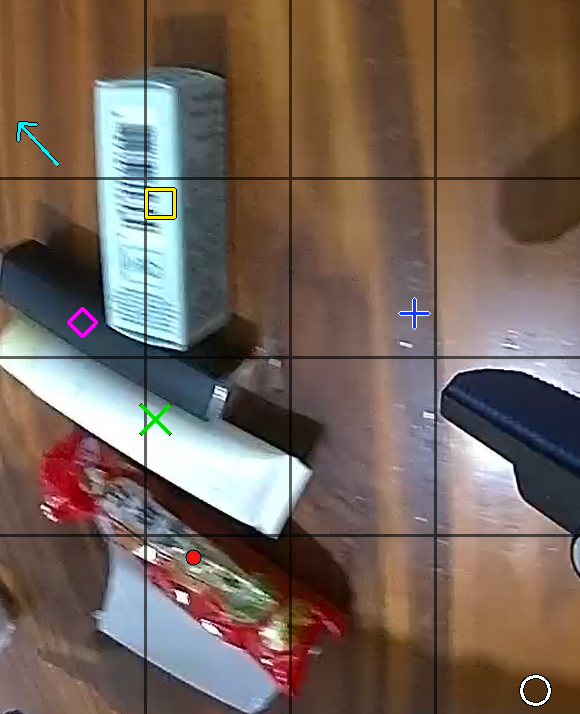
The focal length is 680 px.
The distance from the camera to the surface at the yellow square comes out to 15.2 centimeters.
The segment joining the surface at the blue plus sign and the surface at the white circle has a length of 14.6 centimeters.
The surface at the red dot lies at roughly 20.3 centimeters from the camera.
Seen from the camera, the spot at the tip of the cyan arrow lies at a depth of 19.3 centimeters.
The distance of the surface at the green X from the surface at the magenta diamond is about 3.4 centimeters.
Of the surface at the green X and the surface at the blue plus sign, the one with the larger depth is the surface at the green X.
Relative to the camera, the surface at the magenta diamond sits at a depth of 18.6 centimeters.
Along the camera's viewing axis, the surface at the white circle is 20.5 centimeters out.
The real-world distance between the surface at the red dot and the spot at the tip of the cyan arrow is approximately 14.6 centimeters.
